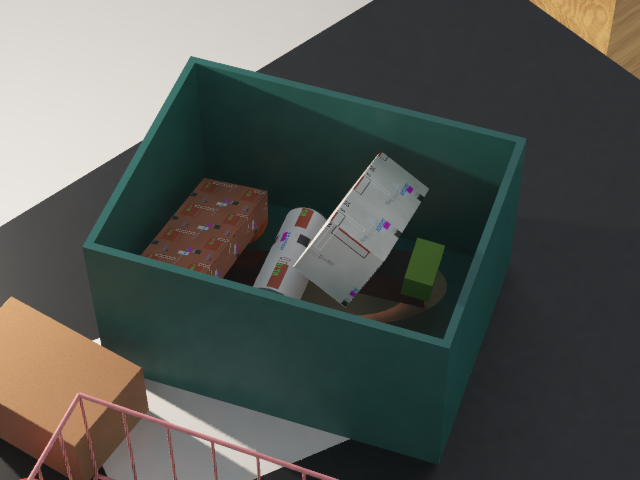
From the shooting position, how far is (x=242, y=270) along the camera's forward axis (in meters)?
1.956

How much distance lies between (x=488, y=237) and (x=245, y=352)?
288mm

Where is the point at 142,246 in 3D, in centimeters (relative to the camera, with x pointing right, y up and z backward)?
(-20.3, -0.7, -187.2)

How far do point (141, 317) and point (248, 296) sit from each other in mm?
159

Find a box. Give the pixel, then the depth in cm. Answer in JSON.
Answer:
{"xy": [362, 229], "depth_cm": 169.8}

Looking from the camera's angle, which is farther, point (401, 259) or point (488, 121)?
point (488, 121)

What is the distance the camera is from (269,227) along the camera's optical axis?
200.9 cm

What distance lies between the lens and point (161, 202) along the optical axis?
1.897m

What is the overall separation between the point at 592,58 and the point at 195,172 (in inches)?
22.75

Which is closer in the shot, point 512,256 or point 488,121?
point 512,256

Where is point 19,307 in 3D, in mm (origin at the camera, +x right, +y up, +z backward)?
(-337, -76, -1834)

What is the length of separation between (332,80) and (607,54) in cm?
88.2

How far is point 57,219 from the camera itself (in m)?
2.024

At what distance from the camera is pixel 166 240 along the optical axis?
183.2 centimetres

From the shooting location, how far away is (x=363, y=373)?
5.617ft

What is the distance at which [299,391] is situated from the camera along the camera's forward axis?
5.843 feet

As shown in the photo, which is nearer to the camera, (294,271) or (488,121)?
(294,271)

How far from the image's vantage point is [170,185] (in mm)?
1913
